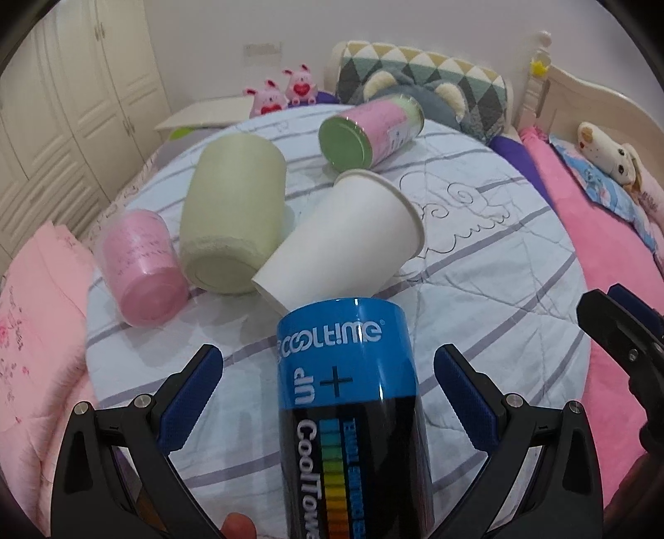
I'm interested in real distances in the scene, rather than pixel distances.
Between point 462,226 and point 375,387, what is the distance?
182mm

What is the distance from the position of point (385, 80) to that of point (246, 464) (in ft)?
3.246

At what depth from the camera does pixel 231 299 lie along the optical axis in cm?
17.1

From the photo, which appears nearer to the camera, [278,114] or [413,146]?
[413,146]

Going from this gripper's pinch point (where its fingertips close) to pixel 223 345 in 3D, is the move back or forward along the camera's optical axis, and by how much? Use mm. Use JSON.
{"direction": "forward", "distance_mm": 22}

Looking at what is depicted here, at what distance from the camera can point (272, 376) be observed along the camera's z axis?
14.1cm

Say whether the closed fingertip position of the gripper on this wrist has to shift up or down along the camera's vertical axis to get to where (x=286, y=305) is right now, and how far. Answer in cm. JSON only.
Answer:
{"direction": "up", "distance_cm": 2.0}

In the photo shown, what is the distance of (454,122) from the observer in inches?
25.89

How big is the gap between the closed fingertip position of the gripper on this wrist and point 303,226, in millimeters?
61

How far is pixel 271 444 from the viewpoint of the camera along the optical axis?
4.61 inches

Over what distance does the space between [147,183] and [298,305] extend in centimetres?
31.0

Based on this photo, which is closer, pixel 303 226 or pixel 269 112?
pixel 303 226

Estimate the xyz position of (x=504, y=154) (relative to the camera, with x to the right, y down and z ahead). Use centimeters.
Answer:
(55.5, -36.8, 59.1)

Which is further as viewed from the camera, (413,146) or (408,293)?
(413,146)

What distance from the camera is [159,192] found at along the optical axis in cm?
25.5

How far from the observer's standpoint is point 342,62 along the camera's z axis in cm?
74.9

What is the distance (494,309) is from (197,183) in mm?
229

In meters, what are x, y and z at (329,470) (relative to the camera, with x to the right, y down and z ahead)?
(0.001, 0.067, 0.067)

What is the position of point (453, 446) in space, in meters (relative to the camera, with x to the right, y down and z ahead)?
(0.074, 0.100, 0.108)

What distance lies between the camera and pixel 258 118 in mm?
360

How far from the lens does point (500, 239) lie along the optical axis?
0.196 metres

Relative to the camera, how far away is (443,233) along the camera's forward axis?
0.201m

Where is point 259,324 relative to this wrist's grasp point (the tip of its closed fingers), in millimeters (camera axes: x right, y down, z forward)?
(-43, -1, 30)

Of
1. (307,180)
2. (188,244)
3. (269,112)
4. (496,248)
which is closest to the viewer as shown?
(188,244)

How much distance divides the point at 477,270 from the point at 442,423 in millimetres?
119

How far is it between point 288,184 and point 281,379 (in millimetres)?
199

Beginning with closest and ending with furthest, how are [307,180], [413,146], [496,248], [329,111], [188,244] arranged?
[188,244], [496,248], [307,180], [413,146], [329,111]
